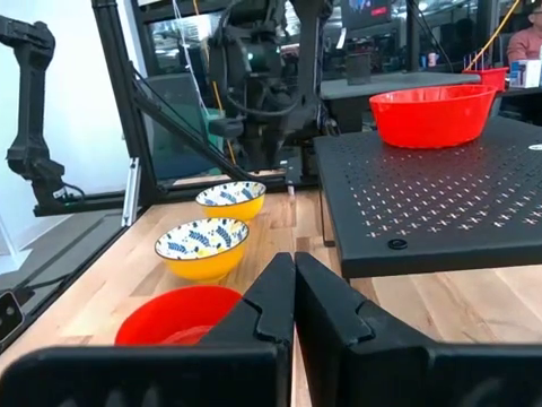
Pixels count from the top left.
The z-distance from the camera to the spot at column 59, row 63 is 3056 mm.
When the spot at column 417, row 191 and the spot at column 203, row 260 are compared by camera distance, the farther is the spot at column 203, row 260.
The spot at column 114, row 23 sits 675 mm from the camera.
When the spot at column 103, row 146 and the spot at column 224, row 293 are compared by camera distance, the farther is the spot at column 103, row 146.
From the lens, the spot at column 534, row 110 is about 2691 mm away.
